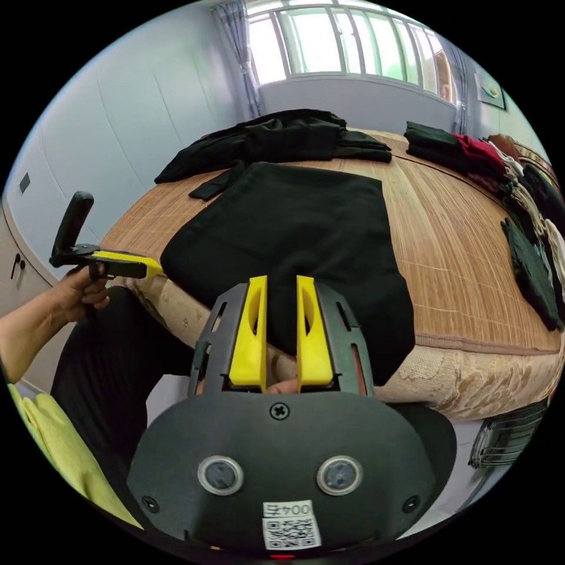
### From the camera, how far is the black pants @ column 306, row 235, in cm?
24.3 centimeters.

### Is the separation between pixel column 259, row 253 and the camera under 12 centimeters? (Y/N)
N.

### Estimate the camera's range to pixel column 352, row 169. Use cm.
46.4 centimeters.

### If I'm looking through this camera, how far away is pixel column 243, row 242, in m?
0.257 meters.

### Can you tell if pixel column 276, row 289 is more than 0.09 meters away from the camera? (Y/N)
Y.

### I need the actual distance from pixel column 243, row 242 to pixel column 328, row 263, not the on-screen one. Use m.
0.140 meters.

